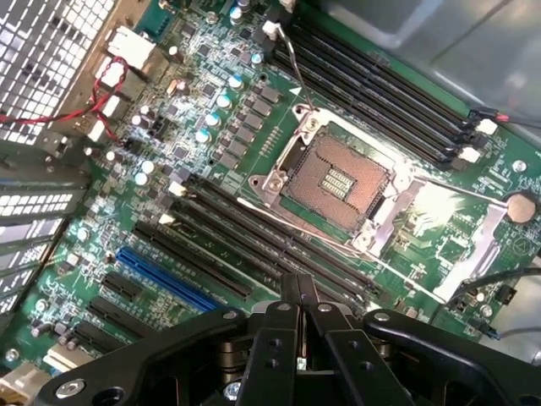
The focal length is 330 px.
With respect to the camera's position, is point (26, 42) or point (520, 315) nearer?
point (26, 42)

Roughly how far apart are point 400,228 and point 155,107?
0.606ft

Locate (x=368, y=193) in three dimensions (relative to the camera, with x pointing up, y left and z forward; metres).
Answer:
(0.009, -0.066, 0.222)

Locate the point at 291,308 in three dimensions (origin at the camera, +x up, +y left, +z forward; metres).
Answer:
(-0.036, -0.008, 0.118)

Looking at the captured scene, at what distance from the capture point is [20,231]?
0.188 meters

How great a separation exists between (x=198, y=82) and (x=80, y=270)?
15.3 centimetres

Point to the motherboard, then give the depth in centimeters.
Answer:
(195, 111), 22.3 centimeters

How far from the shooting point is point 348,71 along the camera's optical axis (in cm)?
21.8

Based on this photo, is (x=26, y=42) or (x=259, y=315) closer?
(x=259, y=315)

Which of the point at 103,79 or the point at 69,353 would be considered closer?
the point at 103,79

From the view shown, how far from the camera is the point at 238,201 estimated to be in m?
0.220

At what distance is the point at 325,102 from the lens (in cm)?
22.2

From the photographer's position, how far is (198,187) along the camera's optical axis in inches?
8.68

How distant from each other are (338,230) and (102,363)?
0.169 metres

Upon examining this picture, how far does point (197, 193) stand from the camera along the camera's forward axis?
0.725 ft

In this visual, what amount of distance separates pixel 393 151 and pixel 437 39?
0.227 feet

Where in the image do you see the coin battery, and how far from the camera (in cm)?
[521, 207], 21.8 cm

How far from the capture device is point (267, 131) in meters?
0.223

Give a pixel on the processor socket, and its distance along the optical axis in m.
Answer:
[334, 178], 0.224 m

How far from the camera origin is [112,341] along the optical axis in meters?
0.228
